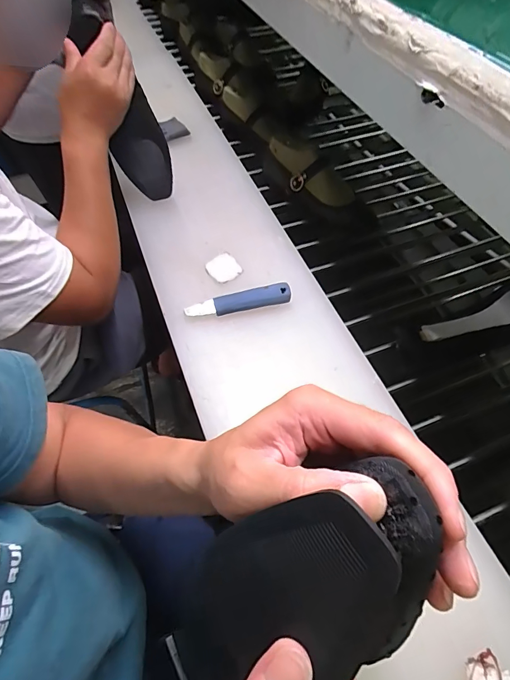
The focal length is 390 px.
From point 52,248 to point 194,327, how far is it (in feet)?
0.678

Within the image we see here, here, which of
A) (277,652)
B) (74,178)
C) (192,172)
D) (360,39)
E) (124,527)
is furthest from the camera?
(192,172)

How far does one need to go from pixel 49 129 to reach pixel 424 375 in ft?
2.861

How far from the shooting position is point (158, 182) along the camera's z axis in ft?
2.446

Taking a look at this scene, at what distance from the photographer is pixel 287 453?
0.210 metres

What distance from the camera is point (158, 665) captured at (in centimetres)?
39.1

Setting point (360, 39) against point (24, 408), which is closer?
point (24, 408)

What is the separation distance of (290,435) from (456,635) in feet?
1.053

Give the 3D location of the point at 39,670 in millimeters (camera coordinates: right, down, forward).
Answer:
(-134, 205, 243)

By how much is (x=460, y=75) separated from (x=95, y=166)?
45.1 cm

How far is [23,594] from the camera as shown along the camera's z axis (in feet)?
0.814

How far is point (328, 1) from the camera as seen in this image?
42.7cm

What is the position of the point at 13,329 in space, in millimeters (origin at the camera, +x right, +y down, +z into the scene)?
(-285, -13, 461)

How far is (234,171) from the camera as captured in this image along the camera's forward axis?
2.682ft

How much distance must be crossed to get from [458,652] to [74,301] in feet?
1.908

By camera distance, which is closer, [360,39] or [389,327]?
[360,39]

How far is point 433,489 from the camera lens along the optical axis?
17.1 centimetres

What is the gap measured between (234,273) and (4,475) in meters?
0.415

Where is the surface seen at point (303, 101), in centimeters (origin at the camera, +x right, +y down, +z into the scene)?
(11.7, -57.4, 94.1)

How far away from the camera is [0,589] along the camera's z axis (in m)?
0.227

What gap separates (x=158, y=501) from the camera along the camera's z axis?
0.293 meters

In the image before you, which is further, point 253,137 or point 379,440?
point 253,137

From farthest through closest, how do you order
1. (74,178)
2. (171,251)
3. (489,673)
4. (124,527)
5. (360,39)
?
(171,251), (74,178), (124,527), (360,39), (489,673)
